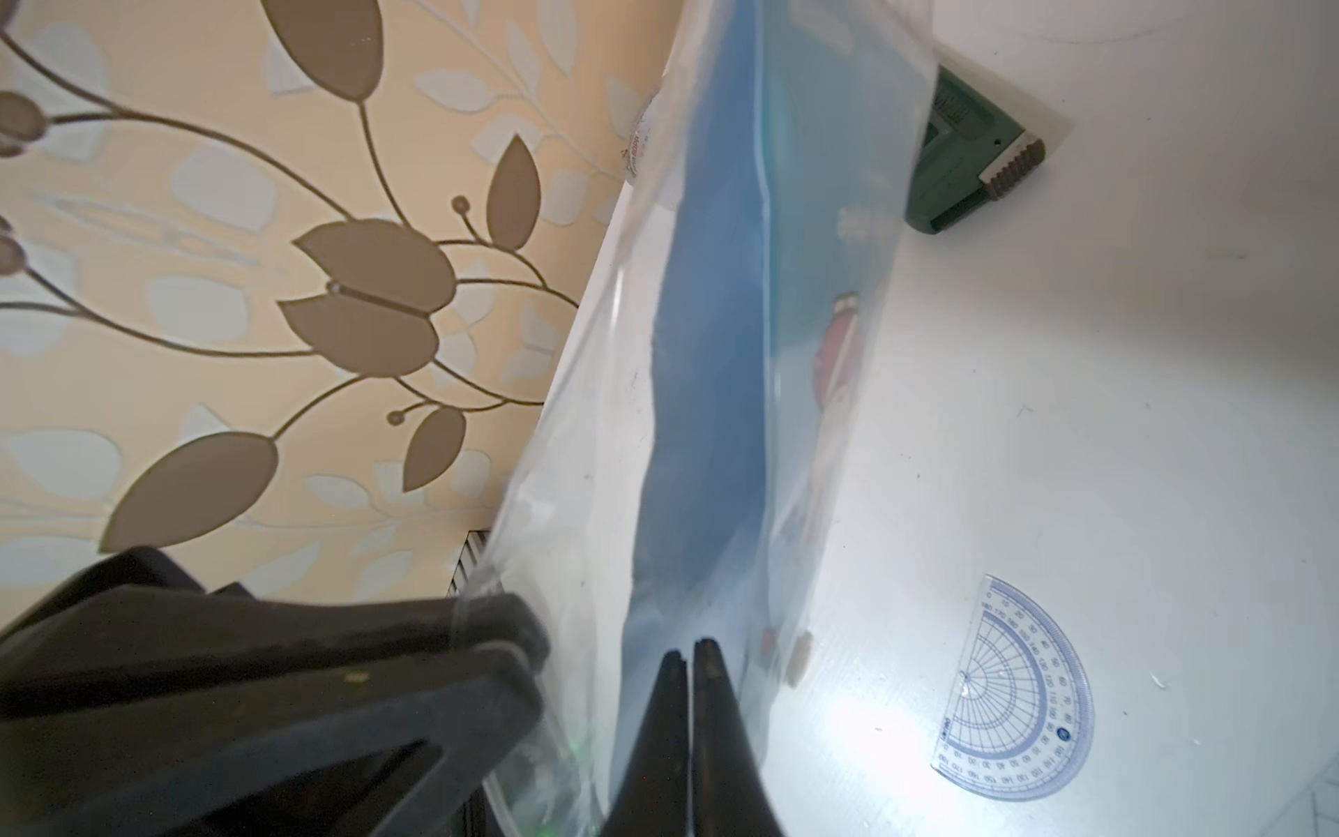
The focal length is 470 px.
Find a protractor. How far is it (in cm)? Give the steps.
Pixel: (1015, 730)
Endpoints: (997, 799), (1050, 617)
Size in the image = sqrt((1050 - 997)**2 + (799 - 617)**2) = 190 px
Real size ~ 7.8 cm
Distance = focal length * real size / size in the image = 470 * 7.8 / 190 = 19.3 cm
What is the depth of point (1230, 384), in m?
0.175
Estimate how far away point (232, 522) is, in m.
0.489
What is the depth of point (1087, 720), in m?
0.187
